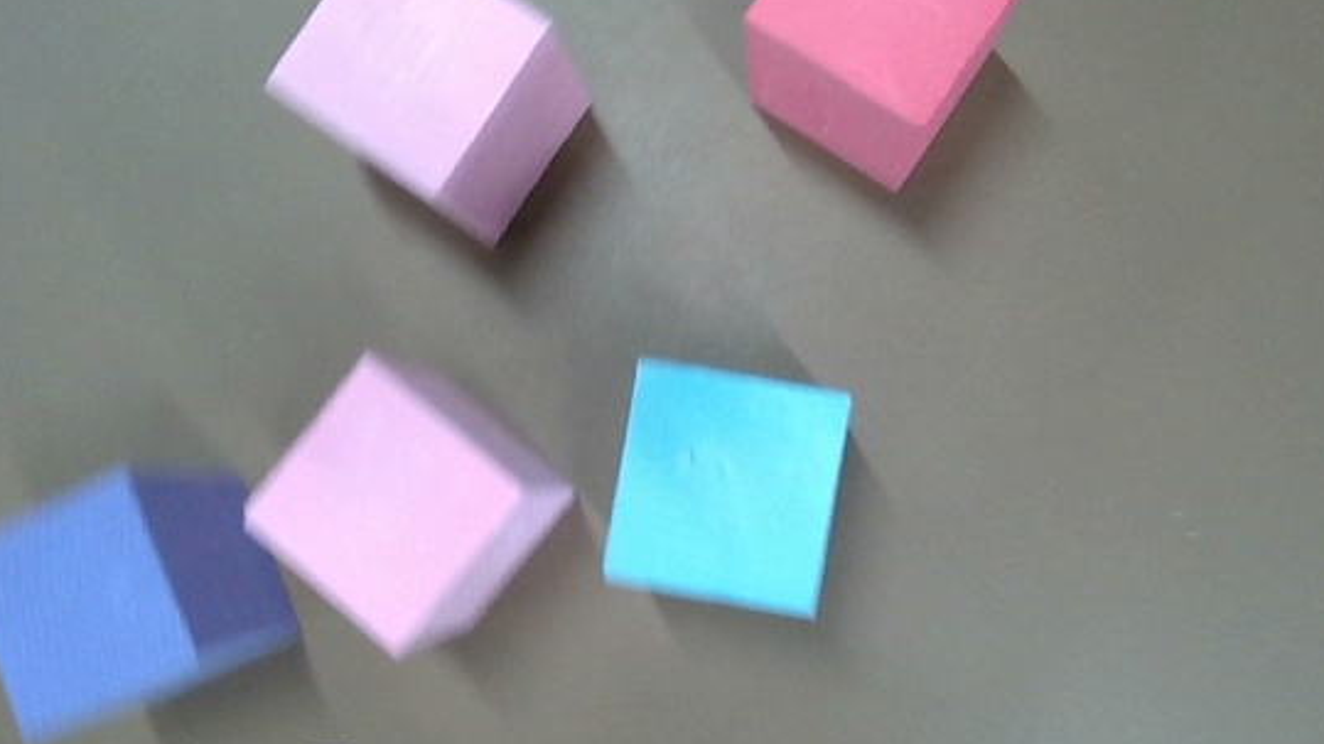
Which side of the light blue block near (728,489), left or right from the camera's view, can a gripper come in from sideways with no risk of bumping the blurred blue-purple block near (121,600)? right
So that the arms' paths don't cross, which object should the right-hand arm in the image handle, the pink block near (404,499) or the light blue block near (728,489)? the light blue block
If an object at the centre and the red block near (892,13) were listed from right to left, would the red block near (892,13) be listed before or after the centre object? before
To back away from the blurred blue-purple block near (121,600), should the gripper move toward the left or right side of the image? right
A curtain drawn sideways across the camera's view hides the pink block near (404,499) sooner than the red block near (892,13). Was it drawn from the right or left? left
